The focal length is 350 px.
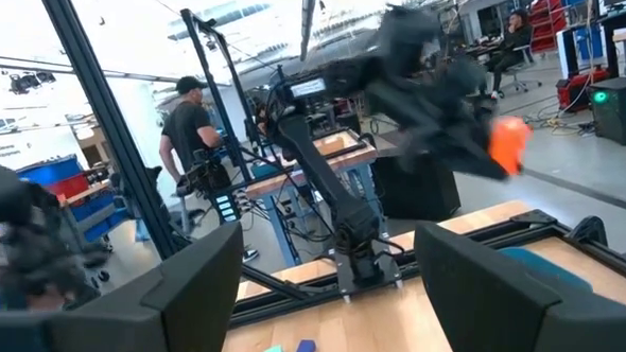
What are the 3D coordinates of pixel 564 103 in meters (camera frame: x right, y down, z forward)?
(2.998, -0.865, 4.120)

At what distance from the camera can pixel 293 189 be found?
204.6 centimetres

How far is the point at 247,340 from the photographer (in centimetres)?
65.7

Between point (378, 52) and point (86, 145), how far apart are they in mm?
4945

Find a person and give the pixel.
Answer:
[191, 137]

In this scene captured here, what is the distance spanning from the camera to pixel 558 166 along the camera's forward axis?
292.1cm

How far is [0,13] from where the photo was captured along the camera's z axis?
3237mm

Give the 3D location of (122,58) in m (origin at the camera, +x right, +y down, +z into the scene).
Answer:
(-2.446, -1.505, 4.283)

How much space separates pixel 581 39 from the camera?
3.989m

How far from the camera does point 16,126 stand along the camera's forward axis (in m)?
3.953

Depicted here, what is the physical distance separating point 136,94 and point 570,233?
4.937m

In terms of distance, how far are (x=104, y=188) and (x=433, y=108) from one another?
13.856 ft

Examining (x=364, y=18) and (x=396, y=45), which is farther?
(x=364, y=18)

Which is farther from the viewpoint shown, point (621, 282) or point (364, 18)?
point (364, 18)

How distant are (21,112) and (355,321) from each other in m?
5.057

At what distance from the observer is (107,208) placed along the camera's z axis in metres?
3.830

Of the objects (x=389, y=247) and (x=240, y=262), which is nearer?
(x=240, y=262)

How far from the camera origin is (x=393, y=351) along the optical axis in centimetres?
52.4
